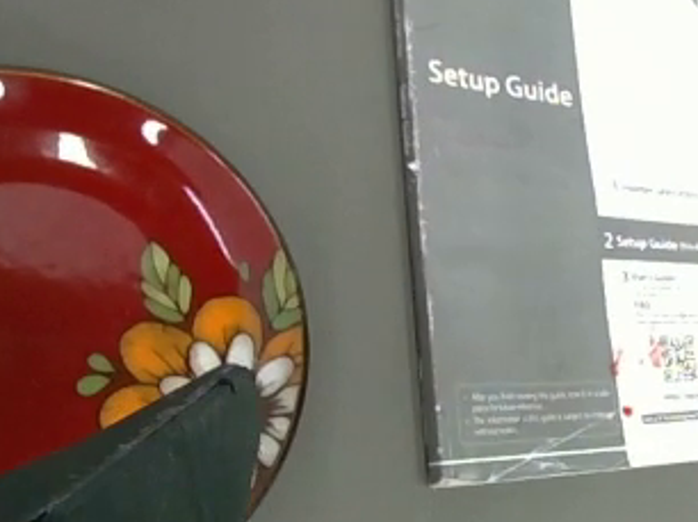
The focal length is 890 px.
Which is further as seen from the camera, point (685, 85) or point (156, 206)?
point (685, 85)

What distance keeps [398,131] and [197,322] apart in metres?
0.112

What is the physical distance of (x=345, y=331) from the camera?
0.319m

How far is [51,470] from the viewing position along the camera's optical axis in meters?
0.105

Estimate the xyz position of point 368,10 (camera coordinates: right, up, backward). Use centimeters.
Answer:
(0.8, 9.9, -35.7)

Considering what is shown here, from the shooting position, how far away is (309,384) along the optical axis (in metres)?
0.308

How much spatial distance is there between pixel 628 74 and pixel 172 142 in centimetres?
21.3

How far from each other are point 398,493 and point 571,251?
0.401ft

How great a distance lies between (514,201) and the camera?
0.354 m

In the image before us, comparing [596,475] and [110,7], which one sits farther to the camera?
[596,475]

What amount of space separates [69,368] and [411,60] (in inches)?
6.71

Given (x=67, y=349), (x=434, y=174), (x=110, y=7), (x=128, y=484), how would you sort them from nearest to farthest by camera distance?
1. (x=128, y=484)
2. (x=67, y=349)
3. (x=110, y=7)
4. (x=434, y=174)

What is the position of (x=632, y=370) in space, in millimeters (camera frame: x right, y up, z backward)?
(117, -45, -355)

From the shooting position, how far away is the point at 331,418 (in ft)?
1.013

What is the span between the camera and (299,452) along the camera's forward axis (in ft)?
0.989

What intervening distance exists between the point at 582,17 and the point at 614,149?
6.3cm

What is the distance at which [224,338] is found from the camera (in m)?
0.293

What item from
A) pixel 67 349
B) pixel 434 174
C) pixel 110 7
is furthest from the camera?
pixel 434 174

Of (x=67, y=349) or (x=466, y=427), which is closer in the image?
(x=67, y=349)

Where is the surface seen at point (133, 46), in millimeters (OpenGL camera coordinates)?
(-71, 72, -315)

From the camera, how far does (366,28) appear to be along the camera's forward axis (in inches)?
13.95

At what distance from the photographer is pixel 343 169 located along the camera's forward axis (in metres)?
0.335

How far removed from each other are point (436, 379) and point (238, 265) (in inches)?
3.22
